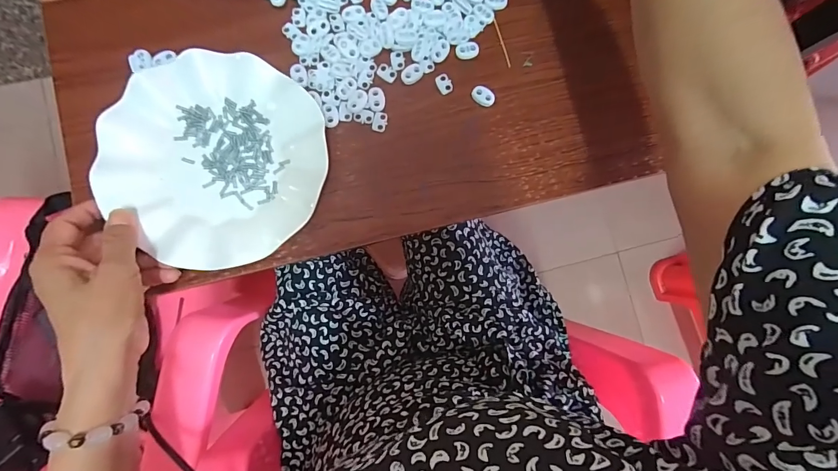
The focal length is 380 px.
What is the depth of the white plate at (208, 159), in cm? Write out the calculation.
Edges: (88, 172), (328, 171)
Physical size ≈ 20.9 cm
Apparent size = √((328 − 88)² + (172 − 171)²) = 240 px
Depth = focal length × physical size / apparent size = 380 × 20.9 / 240 = 33.1 cm
